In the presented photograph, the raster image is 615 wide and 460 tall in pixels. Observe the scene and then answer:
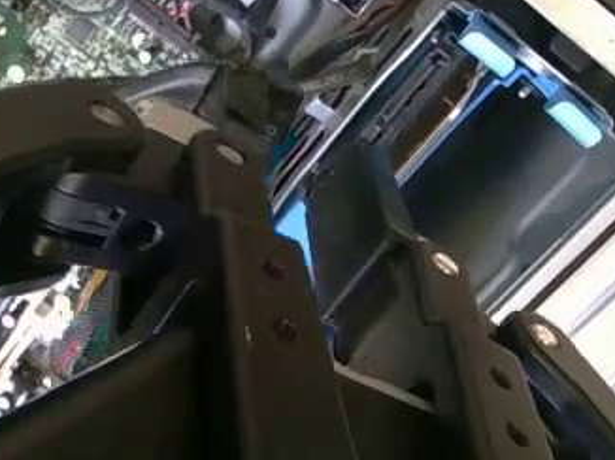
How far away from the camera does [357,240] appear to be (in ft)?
0.438

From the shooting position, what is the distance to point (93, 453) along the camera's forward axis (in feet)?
0.220

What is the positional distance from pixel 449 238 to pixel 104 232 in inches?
8.08

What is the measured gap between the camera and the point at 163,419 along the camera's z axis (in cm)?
7.4

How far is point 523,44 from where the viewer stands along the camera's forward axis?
0.204 metres

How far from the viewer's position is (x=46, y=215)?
10.0 cm

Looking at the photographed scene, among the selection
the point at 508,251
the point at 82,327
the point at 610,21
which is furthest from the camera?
the point at 82,327

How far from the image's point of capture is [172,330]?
86 millimetres

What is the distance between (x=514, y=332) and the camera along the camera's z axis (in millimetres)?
118

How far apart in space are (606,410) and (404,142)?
12.6 cm

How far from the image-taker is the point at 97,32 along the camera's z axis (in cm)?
34.2

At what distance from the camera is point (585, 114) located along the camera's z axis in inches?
8.04

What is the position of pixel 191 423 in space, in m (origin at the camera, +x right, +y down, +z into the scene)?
(-0.012, 0.019, 0.076)

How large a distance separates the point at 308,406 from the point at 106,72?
0.305 meters

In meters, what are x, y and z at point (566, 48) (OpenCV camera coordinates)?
(0.069, -0.049, 0.198)

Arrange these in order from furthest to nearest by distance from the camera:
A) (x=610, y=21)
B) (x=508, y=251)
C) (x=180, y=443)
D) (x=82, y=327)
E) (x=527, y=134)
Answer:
1. (x=82, y=327)
2. (x=527, y=134)
3. (x=508, y=251)
4. (x=610, y=21)
5. (x=180, y=443)

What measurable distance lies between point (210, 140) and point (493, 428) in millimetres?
59

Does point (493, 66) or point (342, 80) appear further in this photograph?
point (342, 80)

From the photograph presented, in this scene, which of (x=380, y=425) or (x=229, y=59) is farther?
(x=229, y=59)

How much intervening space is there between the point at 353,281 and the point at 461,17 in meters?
0.107

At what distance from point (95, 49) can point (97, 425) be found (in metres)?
0.306

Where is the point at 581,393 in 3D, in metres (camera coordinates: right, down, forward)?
(0.039, 0.023, 0.110)

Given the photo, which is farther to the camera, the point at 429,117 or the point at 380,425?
the point at 429,117
